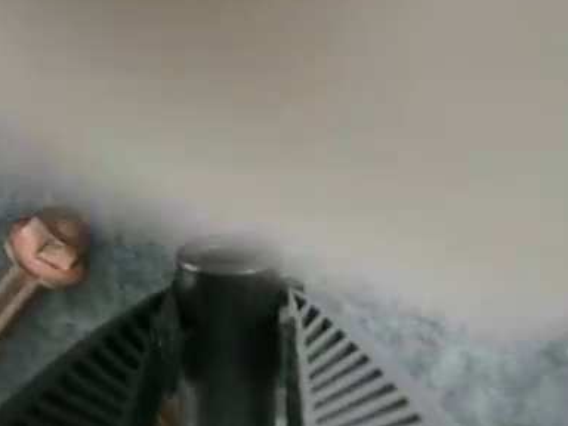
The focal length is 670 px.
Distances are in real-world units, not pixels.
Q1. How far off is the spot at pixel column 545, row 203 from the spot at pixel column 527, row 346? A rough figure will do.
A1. 33 millimeters.

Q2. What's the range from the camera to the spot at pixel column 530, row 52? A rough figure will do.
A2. 139 millimeters.

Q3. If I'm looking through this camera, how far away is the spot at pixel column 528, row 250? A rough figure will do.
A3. 150 millimeters.

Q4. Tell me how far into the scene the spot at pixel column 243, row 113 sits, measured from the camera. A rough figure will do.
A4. 147 millimeters.

